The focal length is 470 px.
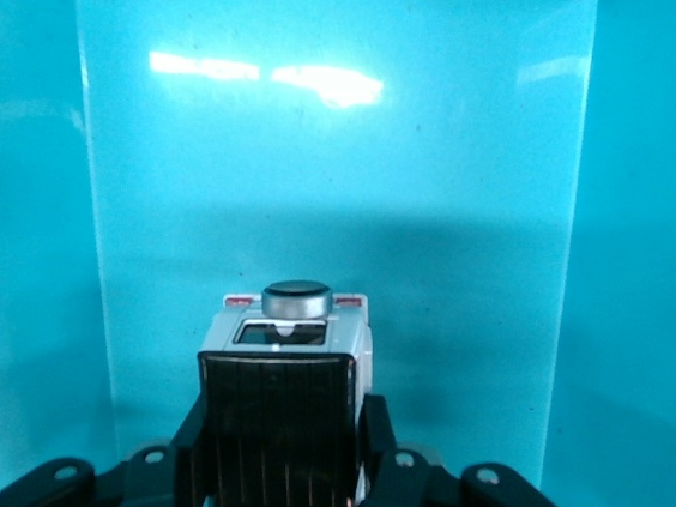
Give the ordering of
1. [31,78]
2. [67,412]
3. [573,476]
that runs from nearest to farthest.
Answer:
[31,78] → [67,412] → [573,476]

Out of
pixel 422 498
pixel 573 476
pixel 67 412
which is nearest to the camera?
pixel 422 498

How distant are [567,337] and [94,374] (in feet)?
0.721

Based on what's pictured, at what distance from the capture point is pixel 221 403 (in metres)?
0.131

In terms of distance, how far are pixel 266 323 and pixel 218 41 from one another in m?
0.126

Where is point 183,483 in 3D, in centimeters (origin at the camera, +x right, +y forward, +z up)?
(-4.0, 11.9, -6.0)

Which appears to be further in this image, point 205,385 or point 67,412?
point 67,412

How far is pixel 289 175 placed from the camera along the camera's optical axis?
0.207 metres

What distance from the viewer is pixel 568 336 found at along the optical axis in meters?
0.220

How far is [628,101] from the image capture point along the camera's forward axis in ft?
0.595

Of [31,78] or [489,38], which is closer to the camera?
[31,78]

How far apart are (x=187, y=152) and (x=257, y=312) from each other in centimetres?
9.2

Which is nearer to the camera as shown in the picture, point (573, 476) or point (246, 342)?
point (246, 342)

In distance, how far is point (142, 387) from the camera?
22.0cm

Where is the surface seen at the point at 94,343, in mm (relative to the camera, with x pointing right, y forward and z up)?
(-111, 206, -41)

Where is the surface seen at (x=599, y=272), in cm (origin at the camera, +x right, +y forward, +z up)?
(11.1, 19.8, -0.8)

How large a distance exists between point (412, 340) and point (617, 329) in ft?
0.282

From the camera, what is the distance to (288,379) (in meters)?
0.129

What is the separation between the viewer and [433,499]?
0.107m

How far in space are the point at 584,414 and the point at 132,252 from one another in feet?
0.707

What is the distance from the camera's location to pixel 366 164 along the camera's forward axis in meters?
0.208

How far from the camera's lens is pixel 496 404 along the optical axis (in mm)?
233

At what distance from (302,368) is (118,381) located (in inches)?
5.36
